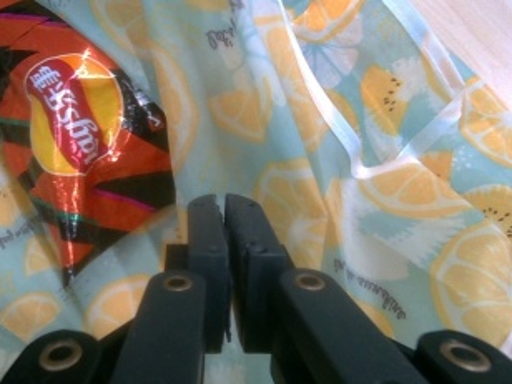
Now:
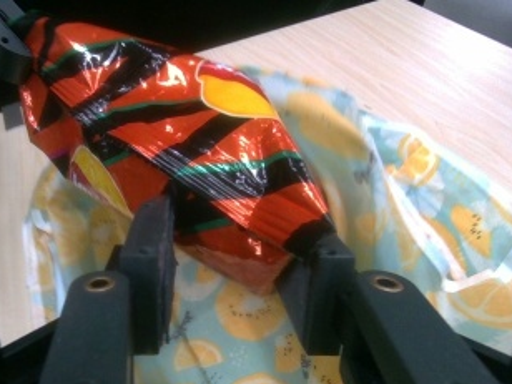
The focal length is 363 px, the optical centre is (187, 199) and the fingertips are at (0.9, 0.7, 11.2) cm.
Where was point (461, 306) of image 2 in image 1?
[373, 194]
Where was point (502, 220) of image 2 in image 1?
[426, 86]
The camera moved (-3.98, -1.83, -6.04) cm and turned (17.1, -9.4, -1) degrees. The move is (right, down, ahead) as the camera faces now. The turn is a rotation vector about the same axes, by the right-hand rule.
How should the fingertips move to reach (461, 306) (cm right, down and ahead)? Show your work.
Match in image 1: (373, 194)
Lens distortion: too large to triangulate
Depth ≈ 21.1 cm
Right of the camera ≈ 16.1 cm
Down from the camera ≈ 6.3 cm
Offset = (right, down, depth) - fingertips = (16.1, 6.3, 21.1) - (0.9, 0.7, 11.2) = (15.2, 5.6, 9.9) cm
Would closing now pinch that exact spot? no
